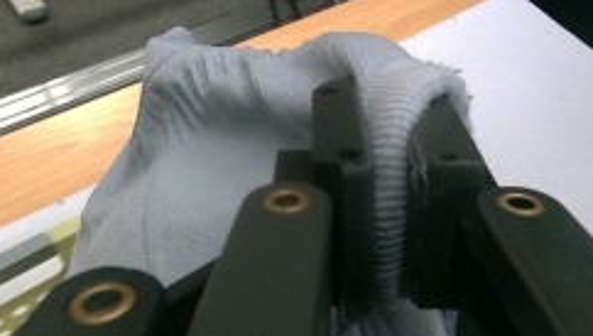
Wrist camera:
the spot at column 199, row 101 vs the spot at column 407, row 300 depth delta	3.9 cm
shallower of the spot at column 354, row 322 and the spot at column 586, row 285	the spot at column 586, row 285
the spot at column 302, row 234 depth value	7.2 cm
